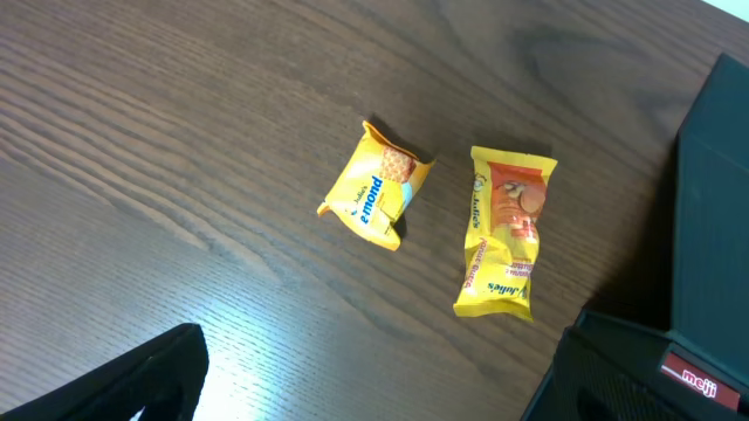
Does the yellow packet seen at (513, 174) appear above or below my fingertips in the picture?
above
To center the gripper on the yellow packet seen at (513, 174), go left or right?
right
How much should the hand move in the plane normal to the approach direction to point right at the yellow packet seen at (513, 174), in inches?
right: 3.8 in, down: 0.9 in
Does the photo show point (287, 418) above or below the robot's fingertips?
below
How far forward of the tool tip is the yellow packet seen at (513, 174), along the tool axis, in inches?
7.1 in
